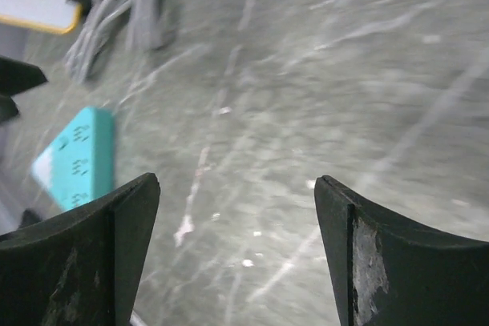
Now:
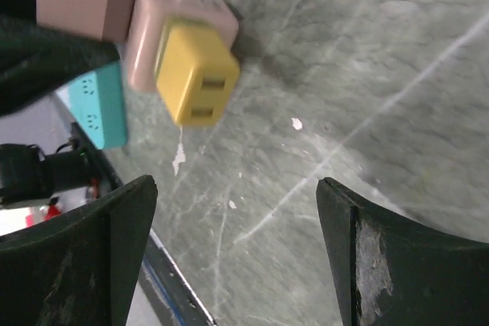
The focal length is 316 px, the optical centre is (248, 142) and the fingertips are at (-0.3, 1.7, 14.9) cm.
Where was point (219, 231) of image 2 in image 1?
[230, 293]
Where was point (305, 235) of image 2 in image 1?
[323, 274]
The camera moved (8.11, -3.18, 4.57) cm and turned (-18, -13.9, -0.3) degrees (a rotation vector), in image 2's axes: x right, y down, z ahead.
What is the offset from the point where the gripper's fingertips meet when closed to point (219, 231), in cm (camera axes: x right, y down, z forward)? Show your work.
Match in image 1: (230, 293)
Lens distortion: small
Without the rotation = (230, 293) rotated by (18, 13.9, 0.3) degrees = (306, 185)
Shift in x = 306 − 219 = 87 px
Pixels from centre = 306 − 248 = 58 px
Depth = (focal length × move right − pixels from centre × move ahead) ÷ shift = (316 × 8.11 − 58 × 4.57) ÷ 87 = (2562.76 − 265.06) ÷ 87 = 2297.7 ÷ 87 = 26.4 cm
Right of the camera = (x − centre x) × depth ÷ focal length = (219 − 248) × 26.4 ÷ 316 = -2.4 cm
Down from the camera = (y − centre y) × depth ÷ focal length = (231 − 142) × 26.4 ÷ 316 = 7.4 cm
Offset = (right, down, depth) − fingertips = (-2.4, 7.4, 26.4) − (-0.3, 1.7, 14.9) = (-2.1, 5.7, 11.5) cm
Between the fingers? no
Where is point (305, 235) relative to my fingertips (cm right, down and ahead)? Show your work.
Match in image 1: (323, 274)
Lens distortion: small
Without the rotation = (323, 274) rotated by (18, 13.9, 0.3) degrees = (401, 174)
Shift in x = 401 − 305 = 96 px
Pixels from centre = 401 − 248 = 153 px
Depth = (focal length × move right − pixels from centre × move ahead) ÷ shift = (316 × 8.11 − 153 × 4.57) ÷ 96 = (2562.76 − 699.21) ÷ 96 = 1863.55 ÷ 96 = 19.4 cm
Right of the camera = (x − centre x) × depth ÷ focal length = (305 − 248) × 19.4 ÷ 316 = 3.5 cm
Down from the camera = (y − centre y) × depth ÷ focal length = (235 − 142) × 19.4 ÷ 316 = 5.7 cm
Offset = (right, down, depth) − fingertips = (3.5, 5.7, 19.4) − (-0.3, 1.7, 14.9) = (3.8, 4.0, 4.5) cm
Between the fingers? no
